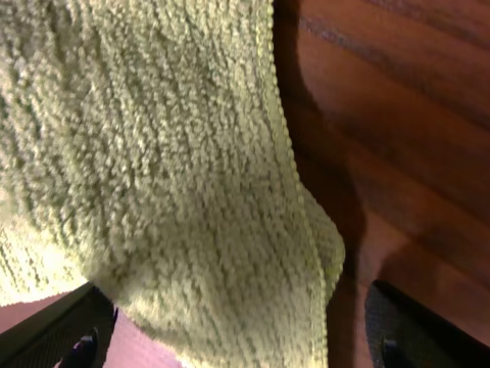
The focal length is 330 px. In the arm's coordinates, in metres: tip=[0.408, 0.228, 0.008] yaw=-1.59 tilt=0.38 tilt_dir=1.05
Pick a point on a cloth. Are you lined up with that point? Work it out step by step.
Cloth: pixel (100, 128)
Where the gripper would land: (236, 304)
Error right in the image: about -0.029 m
Error up in the image: about 0.049 m
Image right, in the arm's axes = (cos(yaw), sin(yaw)) = (cos(-1.59), sin(-1.59)) = (-0.019, -1.000)
Image up, in the arm's axes = (-sin(yaw), cos(yaw)) = (1.000, -0.019)
Move = error right * image right + error up * image up = -0.029 * (-0.019, -1.000) + 0.049 * (1.000, -0.019) = (0.050, 0.028) m
Target = tip + move = (0.408, 0.228) + (0.050, 0.028) = (0.458, 0.256) m
Distance to move = sqrt(0.050^2 + 0.028^2) = 0.057 m
Lined up (within 0.02 m)? 0.057 >= 0.02, so no
